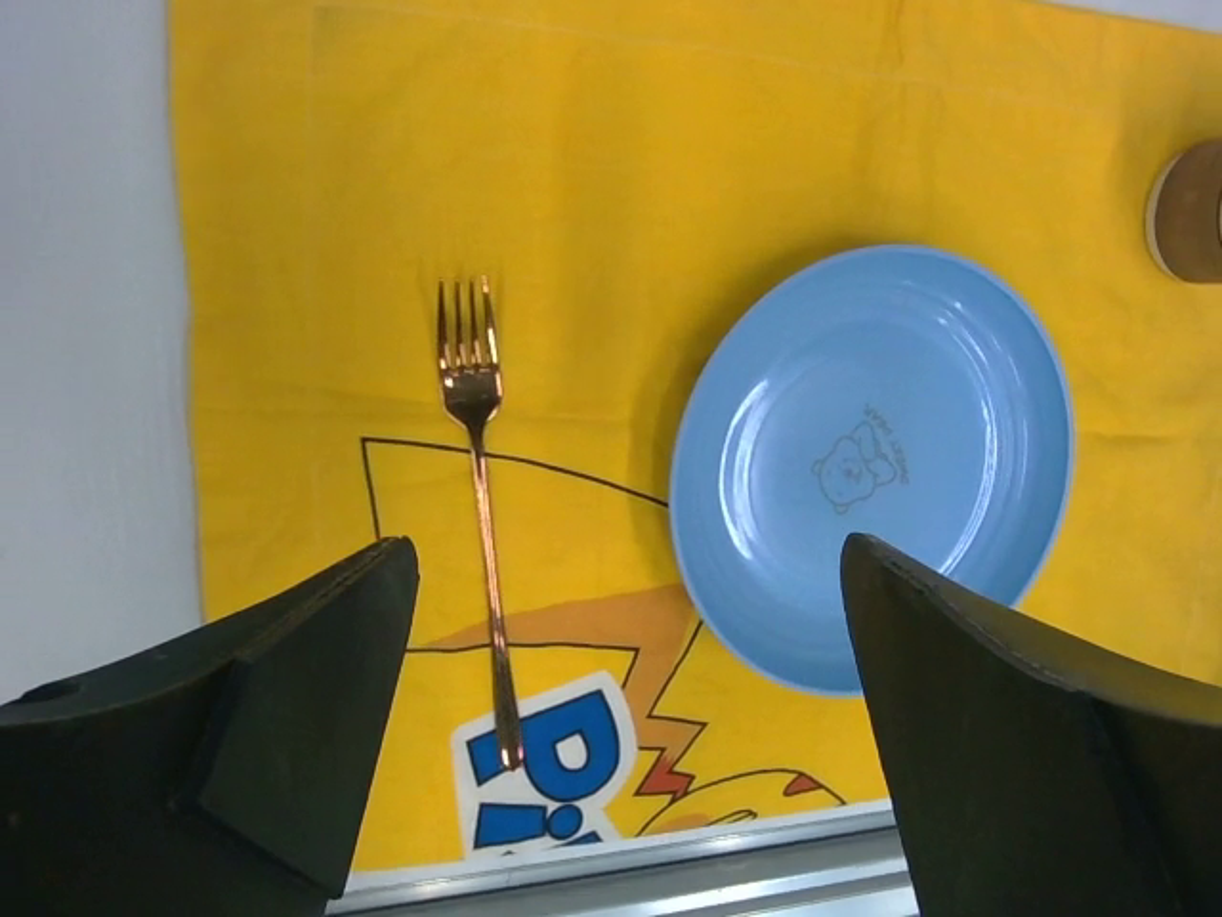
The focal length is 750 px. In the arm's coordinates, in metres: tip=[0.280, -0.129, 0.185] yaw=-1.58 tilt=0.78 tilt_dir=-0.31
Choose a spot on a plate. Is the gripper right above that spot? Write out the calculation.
Plate: at (884, 400)
Going straight down, the gripper lands at: (518, 454)
Offset right in the picture ≈ 0.167 m
Offset up in the picture ≈ 0.020 m
Picture right, in the arm's axes = (cos(yaw), sin(yaw)) = (cos(-1.58), sin(-1.58)) = (-0.009, -1.000)
Picture up, in the arm's axes = (-sin(yaw), cos(yaw)) = (1.000, -0.009)
Move = offset right × picture right + offset up × picture up = 0.167 × (-0.009, -1.000) + 0.020 × (1.000, -0.009) = (0.018, -0.167) m
New position = tip + move = (0.280, -0.129) + (0.018, -0.167) = (0.298, -0.296) m
Length of the move = √(0.018² + (-0.167)²) = 0.168 m
Lined up (within 0.02 m)? 0.168 ≥ 0.02, so no
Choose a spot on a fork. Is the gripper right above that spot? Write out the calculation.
Fork: at (468, 363)
Going straight down, the gripper lands at: (518, 454)
Offset right in the picture ≈ -0.019 m
Offset up in the picture ≈ 0.037 m
Picture right, in the arm's axes = (cos(yaw), sin(yaw)) = (cos(-1.58), sin(-1.58)) = (-0.009, -1.000)
Picture up, in the arm's axes = (-sin(yaw), cos(yaw)) = (1.000, -0.009)
Move = offset right × picture right + offset up × picture up = -0.019 × (-0.009, -1.000) + 0.037 × (1.000, -0.009) = (0.037, 0.019) m
New position = tip + move = (0.280, -0.129) + (0.037, 0.019) = (0.317, -0.110) m
Length of the move = √(0.037² + 0.019²) = 0.042 m
Lined up (within 0.02 m)? 0.042 ≥ 0.02, so no
